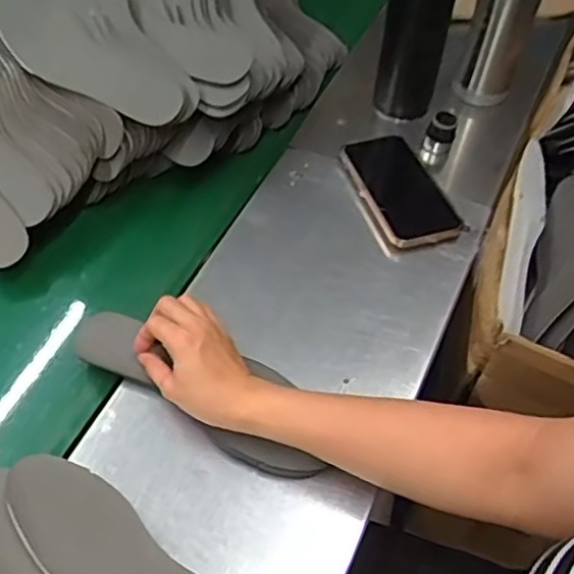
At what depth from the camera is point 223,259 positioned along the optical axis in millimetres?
685

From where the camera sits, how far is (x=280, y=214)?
757 millimetres

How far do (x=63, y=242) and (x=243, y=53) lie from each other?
0.947ft

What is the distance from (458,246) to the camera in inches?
28.78

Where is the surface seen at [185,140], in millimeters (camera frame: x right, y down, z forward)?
(-115, -164, 762)

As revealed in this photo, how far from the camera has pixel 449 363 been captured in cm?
75.2

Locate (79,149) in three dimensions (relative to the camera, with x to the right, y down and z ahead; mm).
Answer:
(-226, -149, 729)

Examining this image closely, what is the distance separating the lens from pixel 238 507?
542 mm

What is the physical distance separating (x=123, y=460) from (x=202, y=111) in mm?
385

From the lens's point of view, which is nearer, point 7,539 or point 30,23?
point 7,539

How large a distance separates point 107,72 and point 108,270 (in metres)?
0.217

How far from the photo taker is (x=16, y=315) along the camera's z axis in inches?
27.14

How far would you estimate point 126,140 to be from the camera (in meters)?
0.733

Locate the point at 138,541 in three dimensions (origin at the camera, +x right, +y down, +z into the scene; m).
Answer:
(-0.108, 0.186, 0.484)

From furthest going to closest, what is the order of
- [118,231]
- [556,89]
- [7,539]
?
[556,89] → [118,231] → [7,539]

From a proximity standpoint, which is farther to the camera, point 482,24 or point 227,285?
point 482,24

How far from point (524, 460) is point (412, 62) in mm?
1147

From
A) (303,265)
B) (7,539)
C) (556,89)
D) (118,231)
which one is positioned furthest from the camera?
(556,89)

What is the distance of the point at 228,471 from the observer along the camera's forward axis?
1.844ft

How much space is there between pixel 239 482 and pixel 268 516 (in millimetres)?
38

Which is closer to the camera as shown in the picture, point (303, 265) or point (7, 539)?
point (7, 539)

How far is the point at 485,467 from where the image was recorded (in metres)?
0.476

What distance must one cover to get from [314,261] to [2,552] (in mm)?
401
